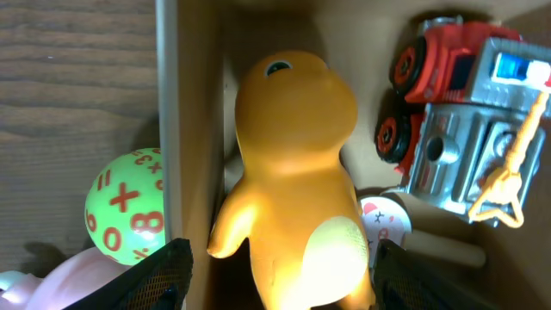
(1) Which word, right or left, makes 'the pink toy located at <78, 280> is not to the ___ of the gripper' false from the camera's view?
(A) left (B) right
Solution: A
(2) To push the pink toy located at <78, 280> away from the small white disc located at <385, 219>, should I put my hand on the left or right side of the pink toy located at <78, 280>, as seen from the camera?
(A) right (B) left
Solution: A
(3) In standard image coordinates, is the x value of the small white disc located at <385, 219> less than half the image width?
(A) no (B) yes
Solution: A
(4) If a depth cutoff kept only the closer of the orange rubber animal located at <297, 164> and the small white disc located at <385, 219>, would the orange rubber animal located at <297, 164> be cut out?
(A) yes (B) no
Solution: B
